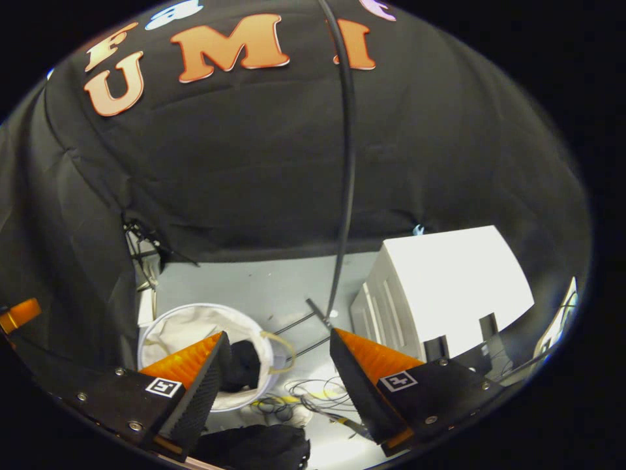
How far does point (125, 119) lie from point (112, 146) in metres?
0.168

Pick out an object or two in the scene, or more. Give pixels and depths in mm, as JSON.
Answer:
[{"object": "garment", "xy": [243, 365], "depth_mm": 747}, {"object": "white cabinet", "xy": [447, 280], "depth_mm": 452}, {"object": "stand", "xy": [349, 163], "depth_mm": 332}, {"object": "hamper", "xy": [180, 326], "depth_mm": 595}]

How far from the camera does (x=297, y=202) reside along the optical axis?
94.9cm

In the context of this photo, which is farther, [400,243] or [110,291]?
[110,291]

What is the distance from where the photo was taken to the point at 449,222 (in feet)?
4.004

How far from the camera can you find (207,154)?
67.6 cm

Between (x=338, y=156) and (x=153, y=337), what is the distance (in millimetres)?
1066

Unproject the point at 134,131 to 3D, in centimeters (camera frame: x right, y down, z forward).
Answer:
(-67.0, -48.4, 48.9)

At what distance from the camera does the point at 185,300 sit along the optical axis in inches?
39.55

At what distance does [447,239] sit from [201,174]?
37.01 inches

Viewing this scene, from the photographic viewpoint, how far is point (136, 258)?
2.944 ft

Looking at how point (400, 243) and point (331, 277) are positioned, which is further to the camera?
point (331, 277)

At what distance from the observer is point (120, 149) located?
0.519m

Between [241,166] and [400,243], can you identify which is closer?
[400,243]

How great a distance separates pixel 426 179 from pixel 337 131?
23.56 inches

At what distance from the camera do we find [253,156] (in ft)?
2.413

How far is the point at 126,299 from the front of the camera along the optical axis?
0.771m

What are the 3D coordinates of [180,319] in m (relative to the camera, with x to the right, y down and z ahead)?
(-0.465, 0.352, 0.582)
